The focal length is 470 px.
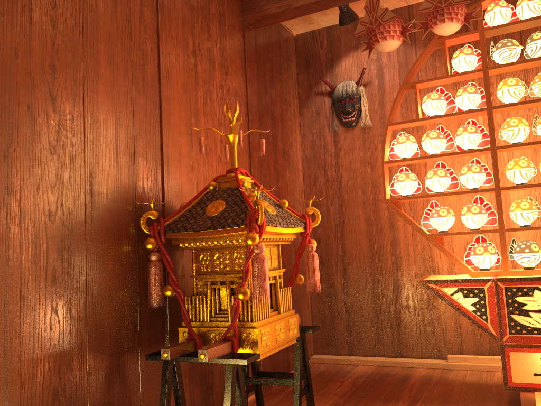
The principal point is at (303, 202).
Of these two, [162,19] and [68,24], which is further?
[162,19]

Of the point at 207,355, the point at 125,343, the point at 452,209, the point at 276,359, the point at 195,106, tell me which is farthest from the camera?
the point at 452,209

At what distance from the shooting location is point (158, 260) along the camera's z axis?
1956mm

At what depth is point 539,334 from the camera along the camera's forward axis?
2.25m

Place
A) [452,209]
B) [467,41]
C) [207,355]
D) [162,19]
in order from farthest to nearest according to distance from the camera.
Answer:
[452,209] > [467,41] > [162,19] > [207,355]

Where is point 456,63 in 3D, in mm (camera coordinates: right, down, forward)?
(858, -781, 2619)

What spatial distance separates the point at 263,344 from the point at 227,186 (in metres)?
0.69

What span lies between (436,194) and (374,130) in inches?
38.3

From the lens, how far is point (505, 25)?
252cm

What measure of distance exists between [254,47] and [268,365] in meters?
2.02

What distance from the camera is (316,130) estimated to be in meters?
3.61

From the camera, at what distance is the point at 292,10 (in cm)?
287

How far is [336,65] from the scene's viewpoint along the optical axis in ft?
11.8

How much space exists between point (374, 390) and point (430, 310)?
774 millimetres

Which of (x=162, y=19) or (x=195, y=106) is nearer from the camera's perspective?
(x=162, y=19)

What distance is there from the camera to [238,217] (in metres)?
1.85

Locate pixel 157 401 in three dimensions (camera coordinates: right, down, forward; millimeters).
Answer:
(-614, 838, 1972)

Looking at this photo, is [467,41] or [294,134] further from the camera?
[294,134]

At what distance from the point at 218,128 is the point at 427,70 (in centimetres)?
161

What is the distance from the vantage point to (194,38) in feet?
8.11

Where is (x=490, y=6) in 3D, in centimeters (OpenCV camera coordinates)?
(103, -108, 257)

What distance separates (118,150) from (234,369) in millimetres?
980

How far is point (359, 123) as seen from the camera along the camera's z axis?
137 inches
